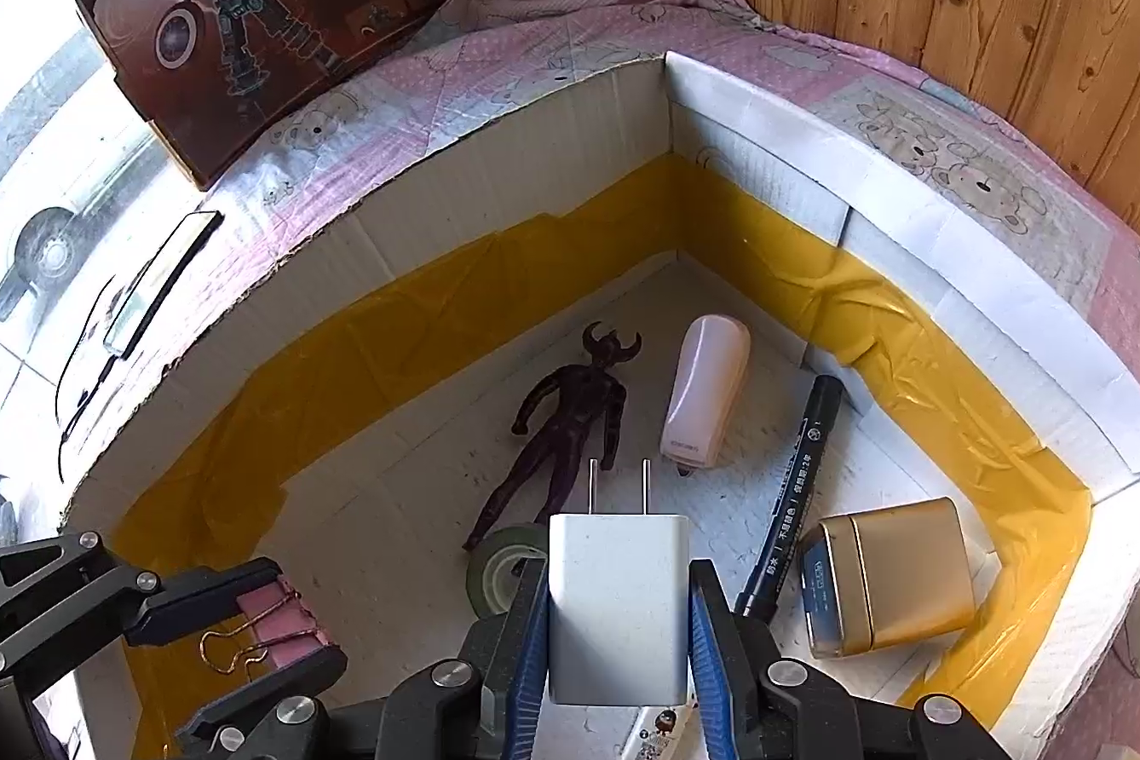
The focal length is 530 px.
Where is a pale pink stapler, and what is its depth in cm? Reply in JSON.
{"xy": [704, 394], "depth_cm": 20.7}
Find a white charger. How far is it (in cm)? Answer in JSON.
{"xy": [618, 607], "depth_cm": 10.4}
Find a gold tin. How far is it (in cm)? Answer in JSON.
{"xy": [891, 578], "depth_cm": 15.1}
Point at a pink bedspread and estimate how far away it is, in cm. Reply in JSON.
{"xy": [942, 143], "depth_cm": 30.4}
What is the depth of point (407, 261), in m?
0.170
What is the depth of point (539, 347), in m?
0.250
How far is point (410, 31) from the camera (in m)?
0.466
